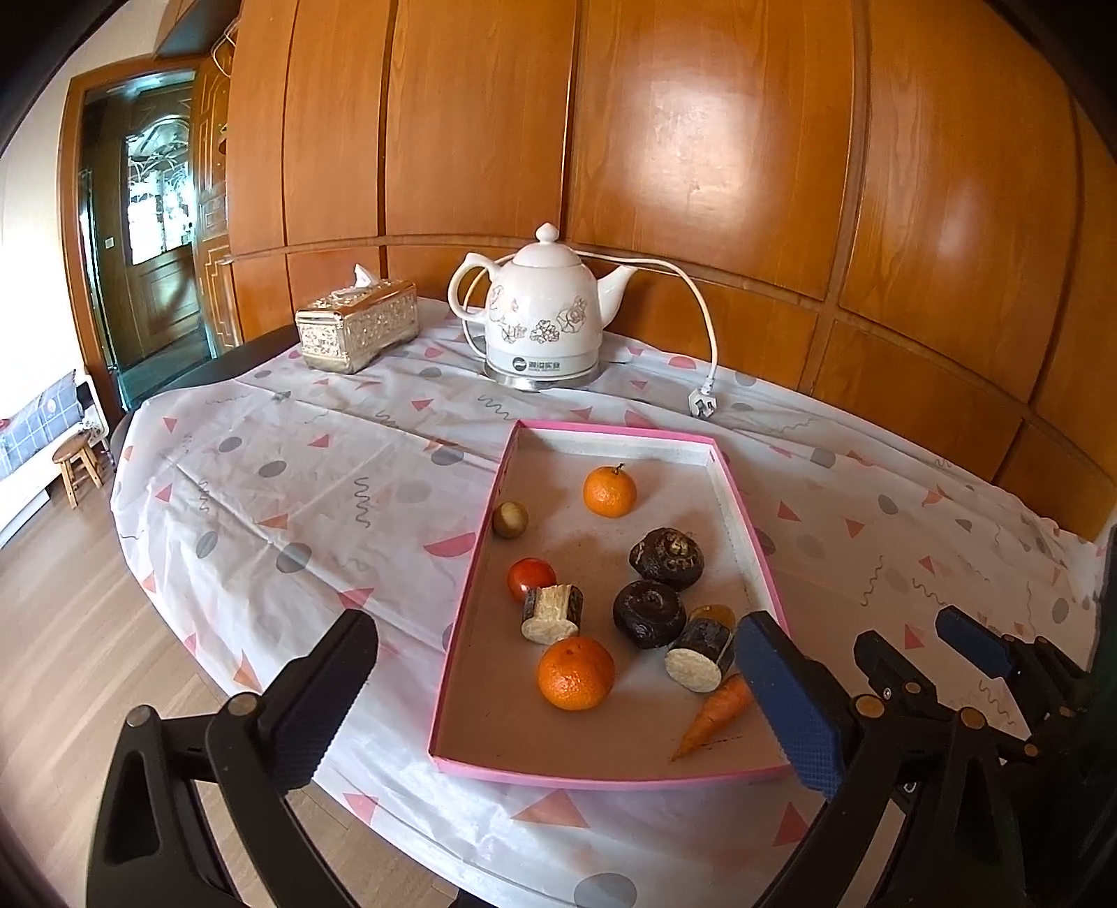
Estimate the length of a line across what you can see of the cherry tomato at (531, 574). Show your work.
True size ≈ 2.9 cm
Opposite edges: (507, 587), (550, 565)
Size in the image = √((550 - 507)² + (587 - 565)²) = 48 px
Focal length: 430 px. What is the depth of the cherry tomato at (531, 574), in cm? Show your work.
Depth = focal length · true size / size in the image = 430 · 2.9 / 48 = 26.0 cm
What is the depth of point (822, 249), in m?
0.40
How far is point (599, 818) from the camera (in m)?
0.16
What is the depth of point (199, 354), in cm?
201.6
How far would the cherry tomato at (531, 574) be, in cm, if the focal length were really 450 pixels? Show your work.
Depth = focal length · true size / size in the image = 450 · 2.9 / 48 = 27.2 cm
